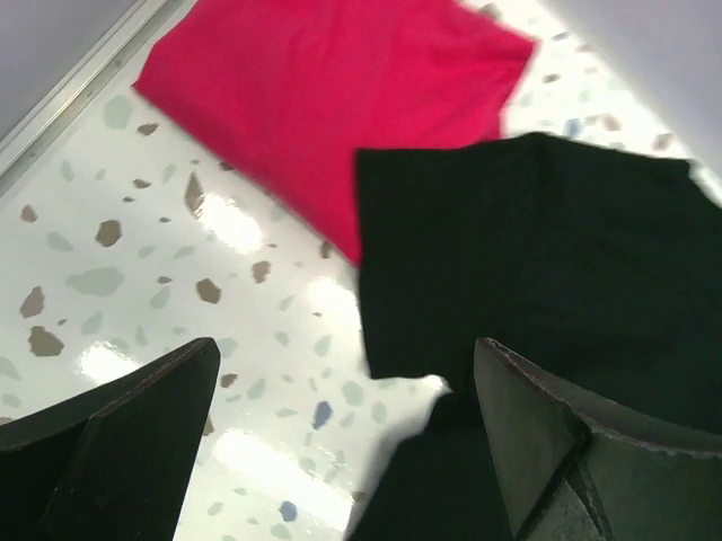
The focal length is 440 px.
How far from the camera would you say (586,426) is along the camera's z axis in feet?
0.248

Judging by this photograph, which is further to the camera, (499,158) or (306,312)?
(499,158)

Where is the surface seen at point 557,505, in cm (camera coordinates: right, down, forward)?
(3.7, 4.5, 8.5)

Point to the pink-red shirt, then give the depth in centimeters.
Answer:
(339,102), 30.6 centimeters

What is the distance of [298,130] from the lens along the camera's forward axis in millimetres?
298

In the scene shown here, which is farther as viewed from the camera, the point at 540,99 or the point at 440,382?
the point at 540,99

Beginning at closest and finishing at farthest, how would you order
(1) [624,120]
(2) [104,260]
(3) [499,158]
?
(2) [104,260]
(3) [499,158]
(1) [624,120]

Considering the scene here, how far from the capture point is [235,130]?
0.294 metres

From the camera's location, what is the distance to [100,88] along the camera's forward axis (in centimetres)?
29.8

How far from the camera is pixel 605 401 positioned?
0.299ft

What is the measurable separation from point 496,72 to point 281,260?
218 mm

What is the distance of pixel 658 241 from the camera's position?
0.408m

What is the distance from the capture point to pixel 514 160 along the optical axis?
371 millimetres

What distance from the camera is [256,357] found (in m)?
0.318

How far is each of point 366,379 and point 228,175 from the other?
18.3cm

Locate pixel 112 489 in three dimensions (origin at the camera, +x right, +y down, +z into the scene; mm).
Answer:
(-50, 42, 85)

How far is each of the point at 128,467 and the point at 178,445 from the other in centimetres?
2.5

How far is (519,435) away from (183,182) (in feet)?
0.928
